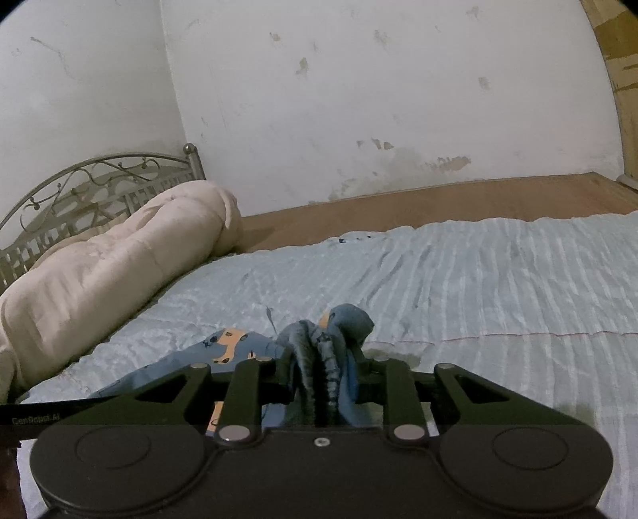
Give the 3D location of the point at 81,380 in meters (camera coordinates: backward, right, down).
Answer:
(-0.327, -0.376, 0.163)

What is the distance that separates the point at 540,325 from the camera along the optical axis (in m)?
0.20

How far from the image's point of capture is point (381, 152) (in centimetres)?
125.3

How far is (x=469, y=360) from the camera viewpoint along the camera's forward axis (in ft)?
0.67

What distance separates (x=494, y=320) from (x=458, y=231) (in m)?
0.24

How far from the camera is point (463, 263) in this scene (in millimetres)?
342

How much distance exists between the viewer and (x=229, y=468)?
44 mm

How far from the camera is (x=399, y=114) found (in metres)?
1.14

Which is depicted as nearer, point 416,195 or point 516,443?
point 516,443

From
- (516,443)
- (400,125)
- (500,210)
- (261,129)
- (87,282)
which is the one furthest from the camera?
(261,129)

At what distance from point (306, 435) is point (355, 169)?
55.18 inches

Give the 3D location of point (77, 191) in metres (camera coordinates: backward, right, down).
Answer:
(-1.102, -1.273, -0.440)

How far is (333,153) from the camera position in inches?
53.07

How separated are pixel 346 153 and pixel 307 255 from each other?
3.094ft

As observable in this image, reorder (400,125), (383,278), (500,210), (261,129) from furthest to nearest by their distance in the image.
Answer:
(261,129)
(400,125)
(500,210)
(383,278)

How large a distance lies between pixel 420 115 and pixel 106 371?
1.35 meters

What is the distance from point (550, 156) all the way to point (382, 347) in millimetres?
1250

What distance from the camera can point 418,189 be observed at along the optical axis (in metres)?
1.17

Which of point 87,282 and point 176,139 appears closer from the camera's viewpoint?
point 87,282

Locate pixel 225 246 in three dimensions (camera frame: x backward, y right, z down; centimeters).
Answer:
(-93.7, -32.0, -9.5)

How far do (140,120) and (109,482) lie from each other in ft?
6.46

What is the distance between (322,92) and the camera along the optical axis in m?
1.22

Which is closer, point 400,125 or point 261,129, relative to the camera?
point 400,125
